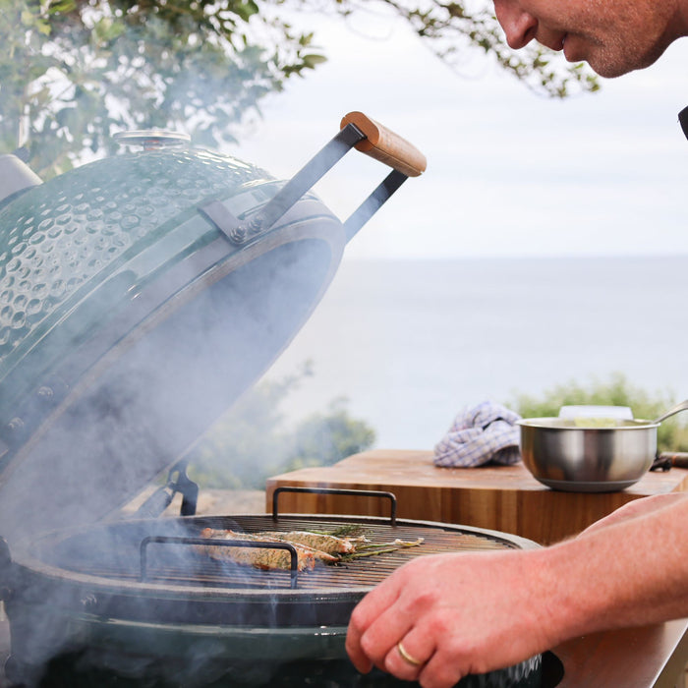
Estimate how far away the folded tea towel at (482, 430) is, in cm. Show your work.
Edge pixels: (433, 450), (520, 449)
Physical span ≈ 35.5 cm
Apparent span = √((520 − 433)² + (450 − 449)²) = 87 px
Focal length ≈ 820 px
Distance from the camera = focal length × physical span ÷ apparent span = 820 × 35.5 ÷ 87 = 334.6 cm
